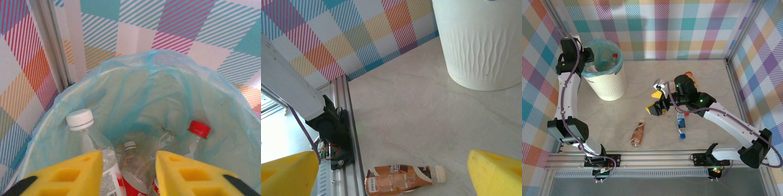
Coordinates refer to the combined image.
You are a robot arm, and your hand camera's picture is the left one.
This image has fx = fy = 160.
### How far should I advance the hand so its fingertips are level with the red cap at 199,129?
About 13.1 cm, forward only.

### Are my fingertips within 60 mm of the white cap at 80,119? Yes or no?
no

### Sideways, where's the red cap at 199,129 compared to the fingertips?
It comes to 10.9 cm to the right.

